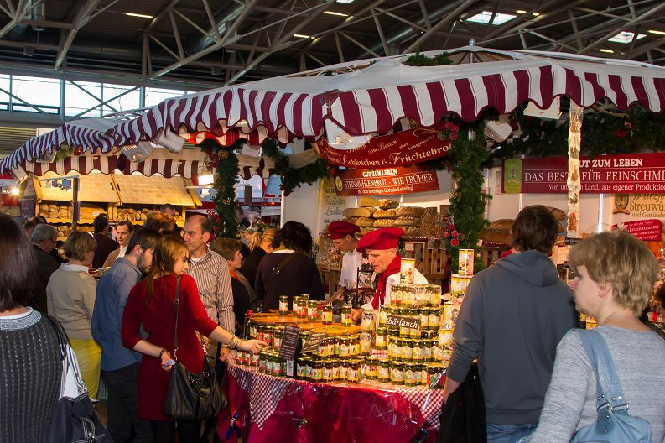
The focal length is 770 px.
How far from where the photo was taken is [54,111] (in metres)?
21.3

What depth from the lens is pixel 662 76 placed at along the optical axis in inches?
201

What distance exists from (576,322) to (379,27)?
1499cm

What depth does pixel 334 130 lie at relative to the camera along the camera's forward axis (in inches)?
195

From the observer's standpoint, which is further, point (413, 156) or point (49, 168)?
point (49, 168)

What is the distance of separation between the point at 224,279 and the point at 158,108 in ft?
5.82

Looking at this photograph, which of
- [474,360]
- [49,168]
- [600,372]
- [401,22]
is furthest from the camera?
[401,22]

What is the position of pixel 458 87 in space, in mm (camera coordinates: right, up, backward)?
(772, 823, -4813)

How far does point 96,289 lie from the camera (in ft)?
16.6

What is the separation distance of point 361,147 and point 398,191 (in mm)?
734

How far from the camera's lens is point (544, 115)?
5.28m

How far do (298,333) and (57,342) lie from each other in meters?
2.06

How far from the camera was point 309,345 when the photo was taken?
160 inches

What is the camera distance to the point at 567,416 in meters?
2.03

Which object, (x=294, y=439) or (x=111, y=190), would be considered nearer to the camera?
(x=294, y=439)

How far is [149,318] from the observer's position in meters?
3.98

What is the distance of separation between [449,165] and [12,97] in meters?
16.3

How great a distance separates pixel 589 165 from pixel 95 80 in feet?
54.9

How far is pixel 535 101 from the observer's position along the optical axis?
15.7 feet

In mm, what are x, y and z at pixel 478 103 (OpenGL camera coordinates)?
(887, 717, -4769)

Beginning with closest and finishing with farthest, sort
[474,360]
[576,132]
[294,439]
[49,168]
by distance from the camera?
[474,360], [294,439], [576,132], [49,168]

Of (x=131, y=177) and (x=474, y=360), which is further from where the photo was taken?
(x=131, y=177)

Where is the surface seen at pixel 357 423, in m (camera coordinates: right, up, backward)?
(0.13, -1.01, -3.84)
